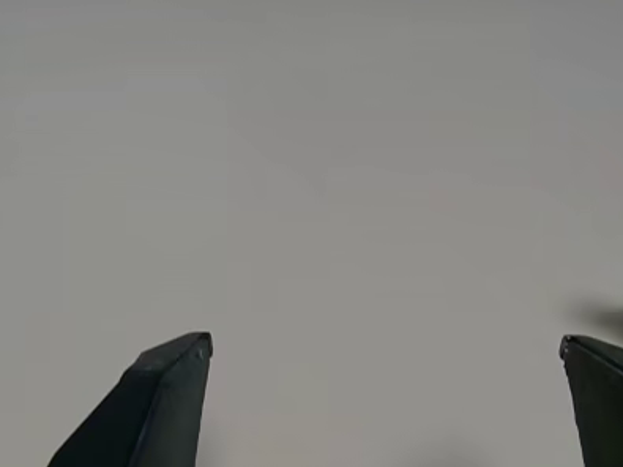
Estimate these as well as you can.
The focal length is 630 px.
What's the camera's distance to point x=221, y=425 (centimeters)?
Its depth is about 18.9 cm.
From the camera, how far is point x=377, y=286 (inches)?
9.9 in or so.
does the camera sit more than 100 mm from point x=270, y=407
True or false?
True
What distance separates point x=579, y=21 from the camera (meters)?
The depth is 0.596 m.
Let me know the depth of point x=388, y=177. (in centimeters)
It's about 32.7 cm away.
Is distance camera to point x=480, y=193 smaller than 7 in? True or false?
False
